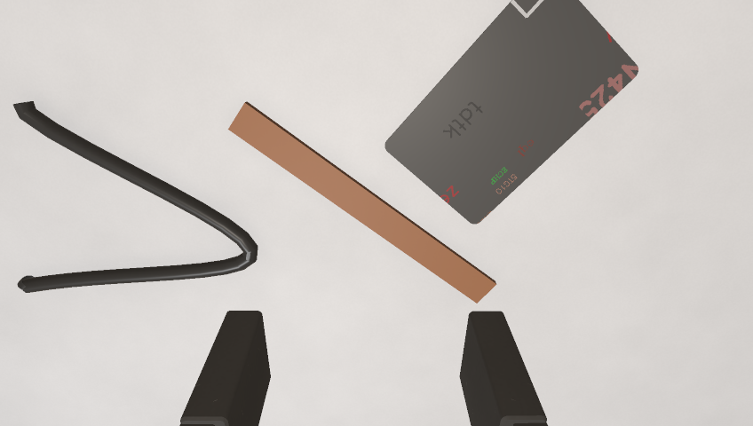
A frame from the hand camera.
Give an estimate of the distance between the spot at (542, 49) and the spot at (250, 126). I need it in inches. 4.5 inches.
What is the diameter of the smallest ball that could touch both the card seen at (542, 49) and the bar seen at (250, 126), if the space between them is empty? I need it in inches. 0.6 inches.
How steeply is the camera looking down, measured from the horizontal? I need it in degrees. 67 deg.
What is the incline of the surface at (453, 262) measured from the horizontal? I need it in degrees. 0 deg.
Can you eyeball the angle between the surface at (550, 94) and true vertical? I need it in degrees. 90 deg.
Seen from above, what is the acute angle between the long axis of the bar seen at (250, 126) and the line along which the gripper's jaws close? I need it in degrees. 36 deg.
